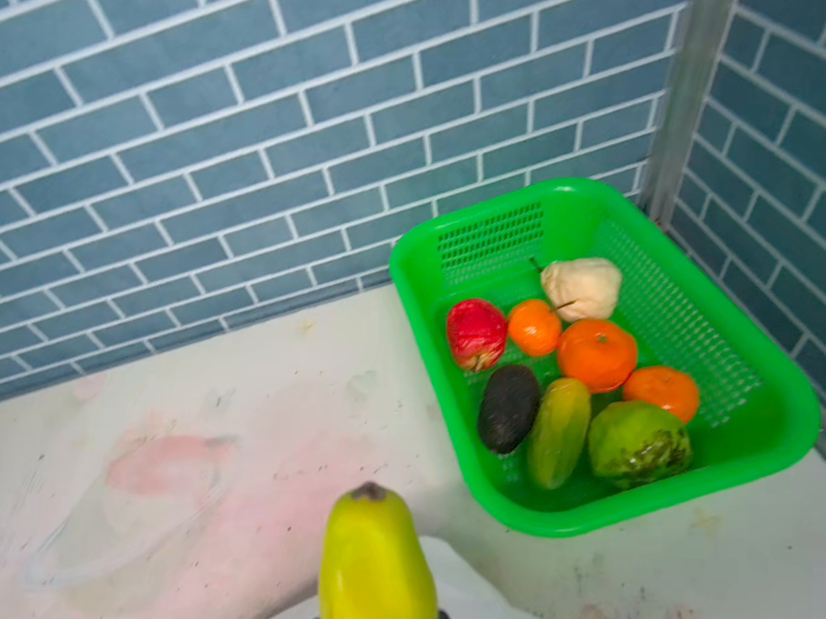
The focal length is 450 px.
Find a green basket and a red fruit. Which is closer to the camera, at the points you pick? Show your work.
Green basket: pixel (466, 254), depth ~ 57.9 cm
Red fruit: pixel (476, 321), depth ~ 48.8 cm
Compare the depths: 48.8 < 57.9
Closer: red fruit
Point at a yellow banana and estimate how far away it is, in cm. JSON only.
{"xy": [377, 592], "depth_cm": 8.0}
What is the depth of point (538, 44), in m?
0.49
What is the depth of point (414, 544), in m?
0.09
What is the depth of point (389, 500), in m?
0.09
